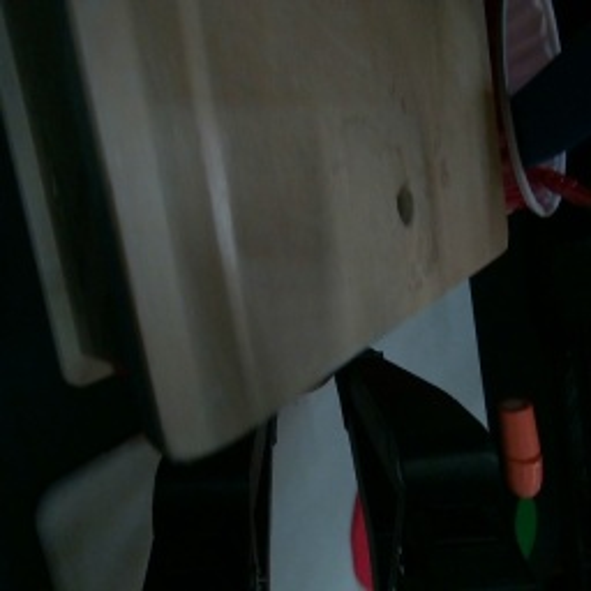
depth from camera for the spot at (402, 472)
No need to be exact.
3 inches
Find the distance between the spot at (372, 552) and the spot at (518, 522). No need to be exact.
12 inches
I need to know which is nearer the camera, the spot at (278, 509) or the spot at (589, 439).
the spot at (278, 509)
